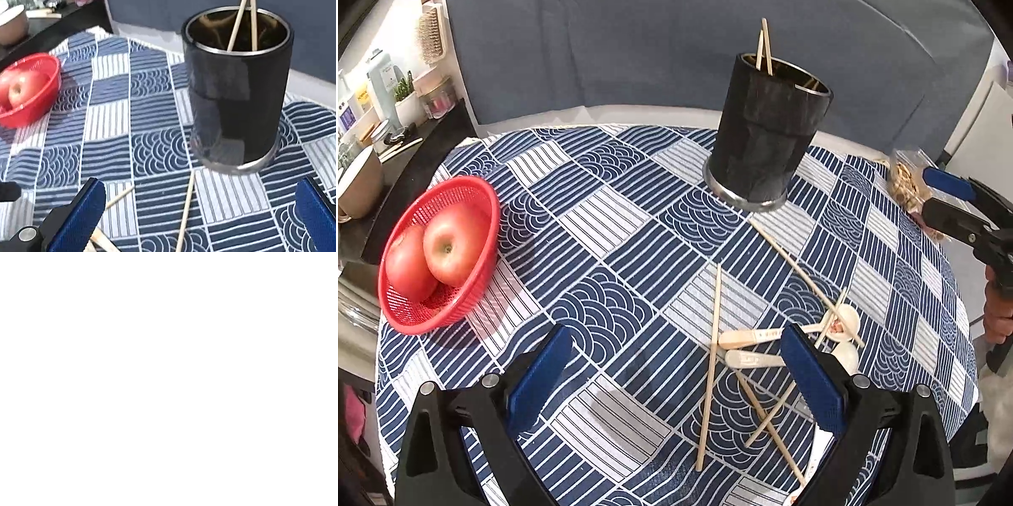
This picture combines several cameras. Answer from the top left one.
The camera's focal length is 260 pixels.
the black cylindrical holder at (x=236, y=99) max extent: 0.161 m
further back: the shelf at (x=37, y=27) or the black cylindrical holder at (x=236, y=99): The shelf
the black cylindrical holder at (x=236, y=99) real width: 0.093 m
